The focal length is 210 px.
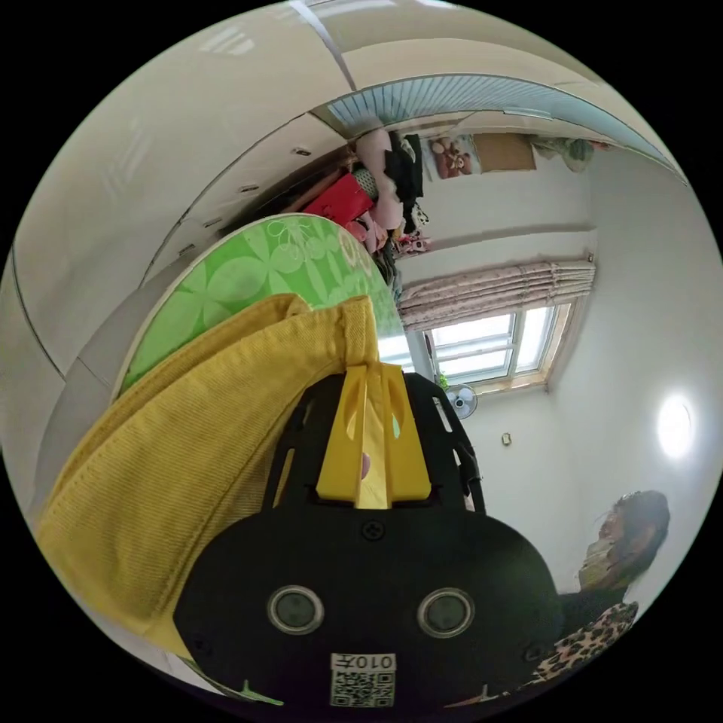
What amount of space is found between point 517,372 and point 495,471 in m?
1.77

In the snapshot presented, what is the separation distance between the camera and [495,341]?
2.95m

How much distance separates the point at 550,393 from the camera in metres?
2.91

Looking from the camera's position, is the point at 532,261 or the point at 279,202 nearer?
the point at 279,202

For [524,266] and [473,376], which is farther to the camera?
[473,376]

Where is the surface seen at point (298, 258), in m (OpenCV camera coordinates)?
(-0.077, -0.131, 0.225)

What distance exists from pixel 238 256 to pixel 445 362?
138.52 inches

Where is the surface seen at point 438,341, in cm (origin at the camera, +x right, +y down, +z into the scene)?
(114.8, -42.2, 309.9)

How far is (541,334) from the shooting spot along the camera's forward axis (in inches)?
102.11

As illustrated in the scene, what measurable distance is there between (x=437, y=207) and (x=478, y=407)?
3329 millimetres

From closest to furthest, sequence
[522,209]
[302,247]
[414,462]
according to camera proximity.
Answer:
1. [414,462]
2. [302,247]
3. [522,209]

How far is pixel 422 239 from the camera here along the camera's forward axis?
1.75m

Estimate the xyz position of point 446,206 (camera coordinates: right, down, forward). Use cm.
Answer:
(75.3, -147.8, 149.9)

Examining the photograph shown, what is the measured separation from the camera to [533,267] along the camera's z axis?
1.57 meters

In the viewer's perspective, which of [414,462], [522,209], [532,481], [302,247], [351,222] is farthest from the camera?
[532,481]

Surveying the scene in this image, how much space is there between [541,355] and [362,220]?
3541mm

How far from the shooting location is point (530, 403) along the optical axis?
306.8 cm

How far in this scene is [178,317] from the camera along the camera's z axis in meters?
0.09

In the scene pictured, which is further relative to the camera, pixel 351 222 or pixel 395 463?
pixel 351 222

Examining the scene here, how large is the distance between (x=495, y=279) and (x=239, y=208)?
6.945 feet

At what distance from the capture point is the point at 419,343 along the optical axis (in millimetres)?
2676

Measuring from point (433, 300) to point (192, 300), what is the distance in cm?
212.6

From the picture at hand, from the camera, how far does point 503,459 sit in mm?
2831
